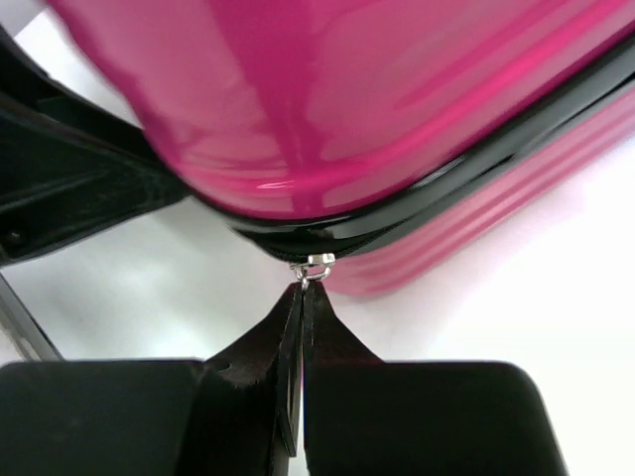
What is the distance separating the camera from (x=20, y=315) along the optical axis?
0.32m

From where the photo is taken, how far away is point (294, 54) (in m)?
0.08

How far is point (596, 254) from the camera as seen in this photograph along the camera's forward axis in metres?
0.21

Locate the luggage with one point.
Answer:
(347, 109)

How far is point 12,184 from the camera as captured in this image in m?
0.15

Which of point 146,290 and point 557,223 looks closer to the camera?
point 557,223

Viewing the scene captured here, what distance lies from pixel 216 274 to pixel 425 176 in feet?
0.66

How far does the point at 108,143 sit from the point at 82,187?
0.073ft

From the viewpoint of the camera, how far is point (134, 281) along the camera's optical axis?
0.995ft

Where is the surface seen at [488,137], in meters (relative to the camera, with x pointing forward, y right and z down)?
(0.115, 0.050, -0.030)

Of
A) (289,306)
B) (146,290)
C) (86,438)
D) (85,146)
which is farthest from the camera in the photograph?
(146,290)

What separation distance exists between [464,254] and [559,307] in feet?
0.19

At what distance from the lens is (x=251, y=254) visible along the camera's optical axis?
28.2 cm

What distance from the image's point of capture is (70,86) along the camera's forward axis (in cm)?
42.8

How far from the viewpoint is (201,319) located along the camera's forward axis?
0.27 metres

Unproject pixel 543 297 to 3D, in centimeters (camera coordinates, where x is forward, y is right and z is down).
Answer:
(21.4, 12.3, 3.2)

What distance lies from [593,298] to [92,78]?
493 millimetres

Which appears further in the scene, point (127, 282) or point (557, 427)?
point (127, 282)
